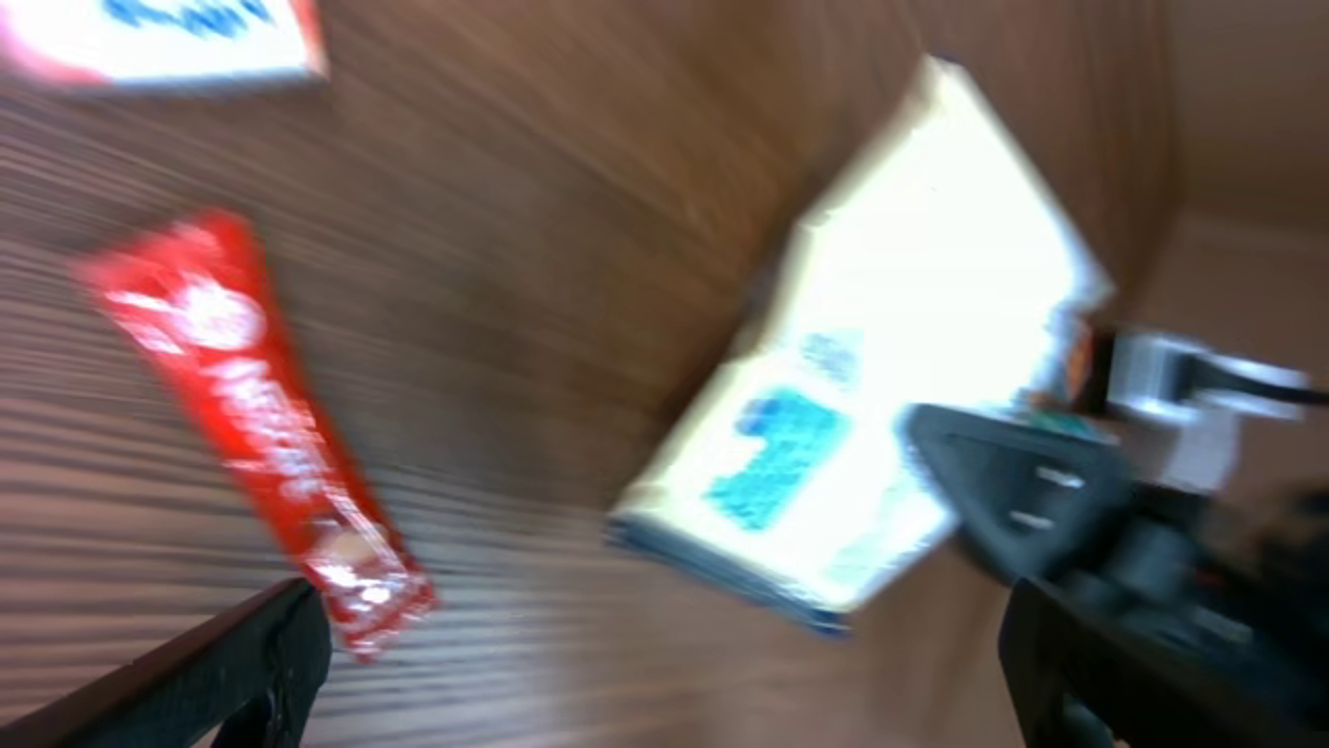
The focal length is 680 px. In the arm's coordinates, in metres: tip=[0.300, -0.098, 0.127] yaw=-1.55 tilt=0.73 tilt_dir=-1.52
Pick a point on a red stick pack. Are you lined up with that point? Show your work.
Red stick pack: at (181, 289)
Spot straight below the gripper: (325, 331)
Error right in the picture ≈ -0.032 m
Error up in the picture ≈ 0.022 m
Picture right, in the arm's axes = (cos(yaw), sin(yaw)) = (cos(-1.55), sin(-1.55)) = (0.021, -1.000)
Picture up, in the arm's axes = (-sin(yaw), cos(yaw)) = (1.000, 0.021)
Move = error right × picture right + error up × picture up = -0.032 × (0.021, -1.000) + 0.022 × (1.000, 0.021) = (0.021, 0.032) m
Goal = tip + move = (0.300, -0.098) + (0.021, 0.032) = (0.321, -0.066) m
Distance to move = √(0.021² + 0.032²) = 0.038 m
Lined up (within 0.02 m)? 0.038 ≥ 0.02, so no
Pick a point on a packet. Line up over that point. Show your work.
Packet: at (86, 44)
Spot straight below the gripper: (325, 331)
Error right in the picture ≈ -0.035 m
Error up in the picture ≈ 0.074 m
Picture right, in the arm's axes = (cos(yaw), sin(yaw)) = (cos(-1.55), sin(-1.55)) = (0.021, -1.000)
Picture up, in the arm's axes = (-sin(yaw), cos(yaw)) = (1.000, 0.021)
Move = error right × picture right + error up × picture up = -0.035 × (0.021, -1.000) + 0.074 × (1.000, 0.021) = (0.073, 0.037) m
Goal = tip + move = (0.300, -0.098) + (0.073, 0.037) = (0.373, -0.061) m
Distance to move = √(0.073² + 0.037²) = 0.082 m
Lined up before moving (within 0.02 m)? 0.082 ≥ 0.02, so no
